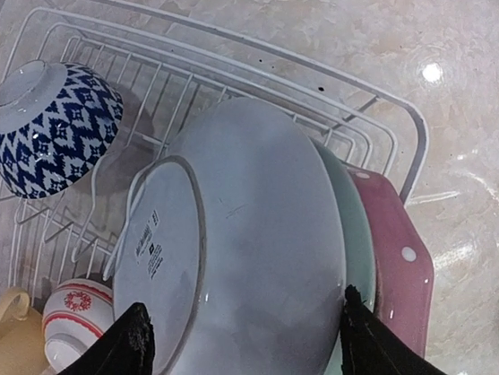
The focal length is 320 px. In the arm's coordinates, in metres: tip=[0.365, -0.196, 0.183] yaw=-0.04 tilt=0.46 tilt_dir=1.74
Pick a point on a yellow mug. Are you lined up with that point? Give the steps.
Yellow mug: pixel (7, 347)
Going straight down, the gripper lands at: (247, 302)
Gap right in the image ≈ -0.237 m
Gap up in the image ≈ -0.123 m
Image right, in the arm's axes = (cos(yaw), sin(yaw)) = (cos(-0.04), sin(-0.04)) = (0.999, -0.040)
Image up, in the arm's axes = (-sin(yaw), cos(yaw)) = (0.040, 0.999)
Move = gap right × image right + gap up × image up = -0.237 × (0.999, -0.040) + (-0.123) × (0.040, 0.999) = (-0.242, -0.113) m
Target = tip + move = (0.365, -0.196) + (-0.242, -0.113) = (0.123, -0.309) m
Length of the move = √((-0.242)² + (-0.113)²) = 0.267 m
Lined up (within 0.02 m)? 0.267 ≥ 0.02, so no
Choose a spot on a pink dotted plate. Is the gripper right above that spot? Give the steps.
Pink dotted plate: pixel (405, 271)
Going straight down, the gripper lands at: (247, 302)
Gap right in the image ≈ 0.063 m
Gap up in the image ≈ 0.005 m
Image right, in the arm's axes = (cos(yaw), sin(yaw)) = (cos(-0.04), sin(-0.04)) = (0.999, -0.040)
Image up, in the arm's axes = (-sin(yaw), cos(yaw)) = (0.040, 0.999)
Move = gap right × image right + gap up × image up = 0.063 × (0.999, -0.040) + 0.005 × (0.040, 0.999) = (0.063, 0.002) m
Target = tip + move = (0.365, -0.196) + (0.063, 0.002) = (0.428, -0.194) m
Length of the move = √(0.063² + 0.002²) = 0.063 m
Lined up (within 0.02 m)? 0.063 ≥ 0.02, so no
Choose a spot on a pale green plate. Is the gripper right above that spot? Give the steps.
Pale green plate: pixel (361, 274)
Going straight down, the gripper lands at: (247, 302)
Gap right in the image ≈ 0.042 m
Gap up in the image ≈ 0.008 m
Image right, in the arm's axes = (cos(yaw), sin(yaw)) = (cos(-0.04), sin(-0.04)) = (0.999, -0.040)
Image up, in the arm's axes = (-sin(yaw), cos(yaw)) = (0.040, 0.999)
Move = gap right × image right + gap up × image up = 0.042 × (0.999, -0.040) + 0.008 × (0.040, 0.999) = (0.042, 0.006) m
Target = tip + move = (0.365, -0.196) + (0.042, 0.006) = (0.407, -0.190) m
Length of the move = √(0.042² + 0.006²) = 0.042 m
Lined up (within 0.02 m)? 0.042 ≥ 0.02, so no
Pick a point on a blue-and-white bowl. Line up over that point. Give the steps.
Blue-and-white bowl: pixel (55, 124)
Going straight down, the gripper lands at: (247, 302)
Gap right in the image ≈ -0.121 m
Gap up in the image ≈ 0.075 m
Image right, in the arm's axes = (cos(yaw), sin(yaw)) = (cos(-0.04), sin(-0.04)) = (0.999, -0.040)
Image up, in the arm's axes = (-sin(yaw), cos(yaw)) = (0.040, 0.999)
Move = gap right × image right + gap up × image up = -0.121 × (0.999, -0.040) + 0.075 × (0.040, 0.999) = (-0.118, 0.080) m
Target = tip + move = (0.365, -0.196) + (-0.118, 0.080) = (0.247, -0.116) m
Length of the move = √((-0.118)² + 0.080²) = 0.143 m
Lined up to begin with (within 0.02 m)? 0.143 ≥ 0.02, so no
